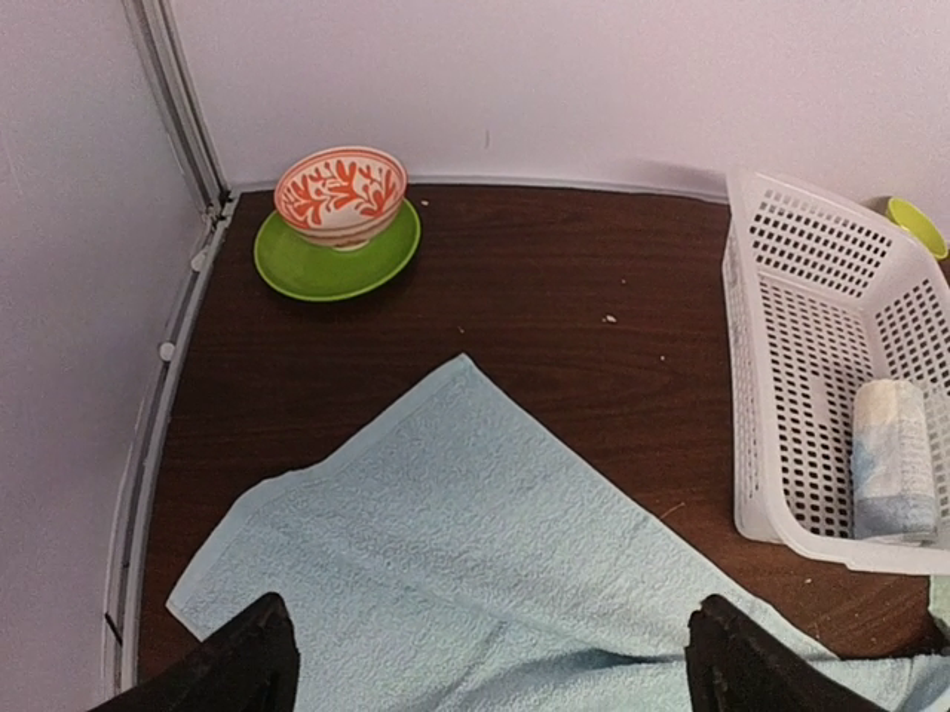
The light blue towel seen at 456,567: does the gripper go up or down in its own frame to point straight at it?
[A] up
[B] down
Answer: [B]
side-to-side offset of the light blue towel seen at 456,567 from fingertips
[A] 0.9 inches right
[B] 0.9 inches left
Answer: [B]
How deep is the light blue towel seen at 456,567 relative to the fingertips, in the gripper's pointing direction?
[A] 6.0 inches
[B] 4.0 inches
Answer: [A]
